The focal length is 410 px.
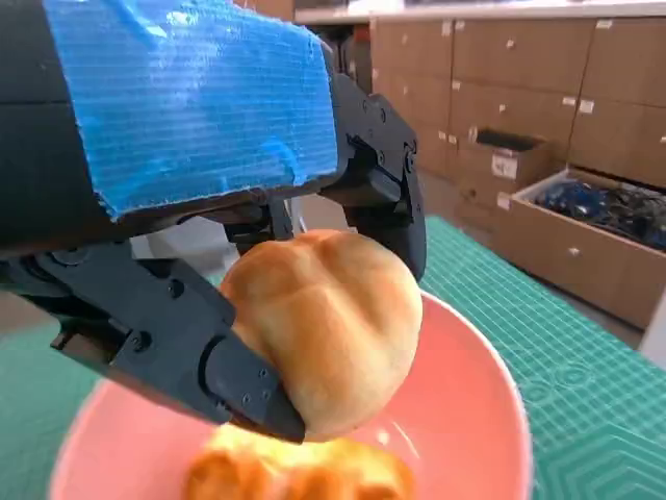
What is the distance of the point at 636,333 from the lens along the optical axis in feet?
4.380

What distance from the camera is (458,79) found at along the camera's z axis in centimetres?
212.9

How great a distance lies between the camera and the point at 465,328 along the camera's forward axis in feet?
0.751

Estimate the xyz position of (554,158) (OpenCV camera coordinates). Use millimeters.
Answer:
(1016, -428, 1850)

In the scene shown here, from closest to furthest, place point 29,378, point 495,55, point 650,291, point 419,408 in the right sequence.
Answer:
point 419,408 < point 29,378 < point 650,291 < point 495,55

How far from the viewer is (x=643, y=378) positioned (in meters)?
0.295

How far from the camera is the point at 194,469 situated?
20.7 centimetres

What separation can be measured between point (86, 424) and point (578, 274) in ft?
5.377

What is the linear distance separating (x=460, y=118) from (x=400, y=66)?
53.8 centimetres

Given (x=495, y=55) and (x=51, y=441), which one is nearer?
(x=51, y=441)

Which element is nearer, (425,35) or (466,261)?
(466,261)

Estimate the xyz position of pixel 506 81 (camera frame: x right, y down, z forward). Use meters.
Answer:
(0.825, -0.806, 1.912)

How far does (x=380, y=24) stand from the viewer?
2453mm

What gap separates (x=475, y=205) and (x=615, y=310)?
81.4 cm

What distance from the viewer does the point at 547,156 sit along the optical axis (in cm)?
183.4

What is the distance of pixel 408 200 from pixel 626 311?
5.180 feet

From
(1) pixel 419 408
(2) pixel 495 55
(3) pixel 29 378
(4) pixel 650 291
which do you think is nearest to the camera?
(1) pixel 419 408

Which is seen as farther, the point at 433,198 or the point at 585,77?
the point at 433,198

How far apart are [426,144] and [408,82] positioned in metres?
0.376

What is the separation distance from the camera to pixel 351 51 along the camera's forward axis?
2733mm

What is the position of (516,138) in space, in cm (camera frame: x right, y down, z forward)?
(87.8, -54.4, 192.5)

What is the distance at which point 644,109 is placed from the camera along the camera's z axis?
150.7 centimetres

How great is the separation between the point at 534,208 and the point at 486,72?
0.830 metres
